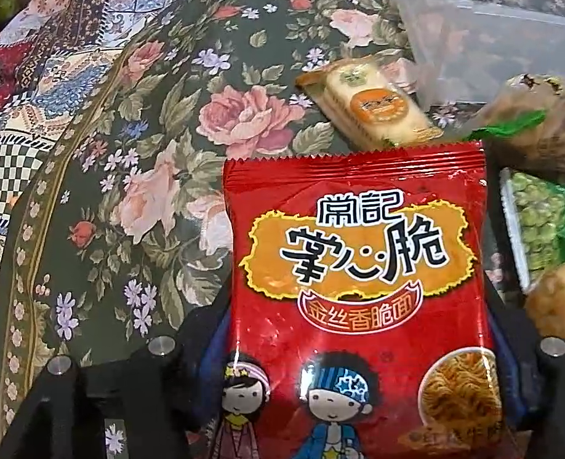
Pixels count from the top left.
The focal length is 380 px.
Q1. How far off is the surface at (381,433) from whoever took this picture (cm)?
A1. ~7.3 cm

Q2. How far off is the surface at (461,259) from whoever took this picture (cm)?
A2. ~8.7 cm

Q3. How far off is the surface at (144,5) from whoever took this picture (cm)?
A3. ~65.5 cm

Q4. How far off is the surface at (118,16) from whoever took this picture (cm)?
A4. ~64.5 cm

